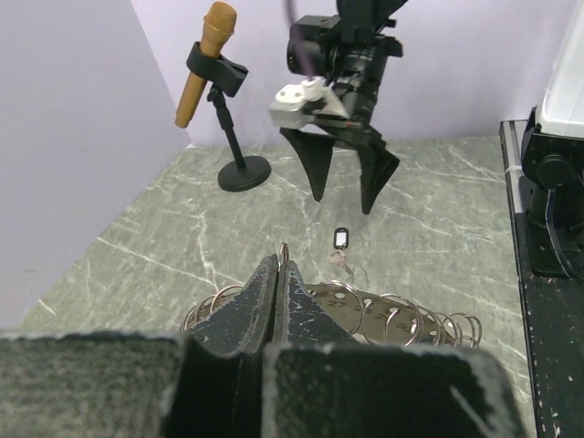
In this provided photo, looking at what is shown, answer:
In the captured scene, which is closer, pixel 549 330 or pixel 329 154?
pixel 549 330

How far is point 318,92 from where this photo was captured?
16.08 inches

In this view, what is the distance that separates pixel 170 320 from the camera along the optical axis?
54.6 centimetres

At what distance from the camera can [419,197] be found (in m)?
0.63

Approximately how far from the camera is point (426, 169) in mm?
684

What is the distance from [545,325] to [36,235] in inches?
28.89

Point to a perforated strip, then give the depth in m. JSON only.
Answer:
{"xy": [386, 316], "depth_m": 0.471}

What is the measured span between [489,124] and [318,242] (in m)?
0.43

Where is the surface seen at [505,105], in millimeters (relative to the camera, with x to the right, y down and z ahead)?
(394, -210, 718)

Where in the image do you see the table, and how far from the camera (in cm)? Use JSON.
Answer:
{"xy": [339, 240], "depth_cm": 59.1}

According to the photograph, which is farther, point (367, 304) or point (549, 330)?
point (367, 304)

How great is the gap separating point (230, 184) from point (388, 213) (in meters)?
0.32

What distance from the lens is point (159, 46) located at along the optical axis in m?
0.86

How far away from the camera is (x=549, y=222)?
1.583ft

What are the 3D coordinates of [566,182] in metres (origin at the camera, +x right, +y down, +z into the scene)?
(0.309, -0.042, 0.435)

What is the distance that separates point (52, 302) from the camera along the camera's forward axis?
24.94 inches

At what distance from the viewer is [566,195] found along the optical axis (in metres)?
0.46

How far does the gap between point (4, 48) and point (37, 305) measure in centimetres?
39.6
